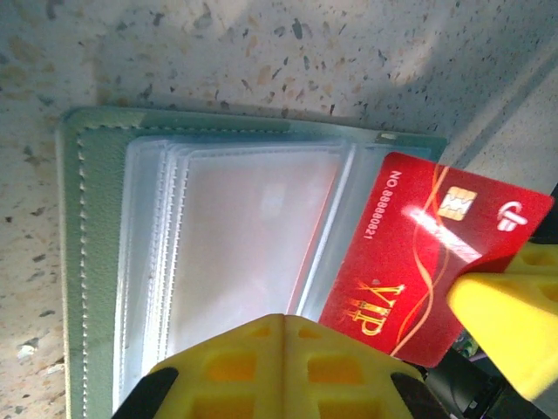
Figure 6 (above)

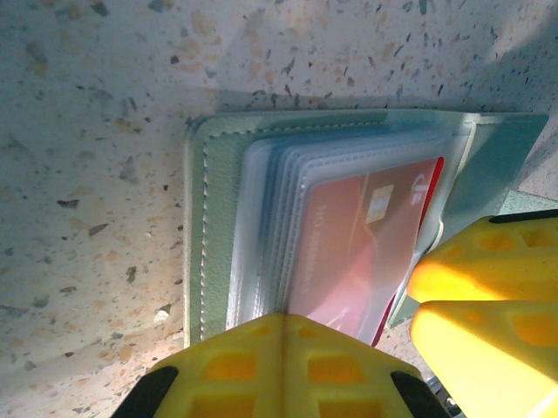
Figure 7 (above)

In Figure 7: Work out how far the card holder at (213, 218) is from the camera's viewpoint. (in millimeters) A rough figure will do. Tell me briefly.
Looks like 74 mm.
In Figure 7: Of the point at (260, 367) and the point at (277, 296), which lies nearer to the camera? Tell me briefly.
Going with the point at (260, 367).
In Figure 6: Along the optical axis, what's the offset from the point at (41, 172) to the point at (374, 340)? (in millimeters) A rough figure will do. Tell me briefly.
By about 72 mm.
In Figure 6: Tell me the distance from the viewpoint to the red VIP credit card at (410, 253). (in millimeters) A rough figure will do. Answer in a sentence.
The camera is 122 mm from the red VIP credit card at (410, 253).
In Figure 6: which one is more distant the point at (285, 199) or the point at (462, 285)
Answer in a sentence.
The point at (462, 285) is deeper.
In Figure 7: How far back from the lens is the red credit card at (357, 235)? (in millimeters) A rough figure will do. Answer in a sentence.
The camera is 93 mm from the red credit card at (357, 235).
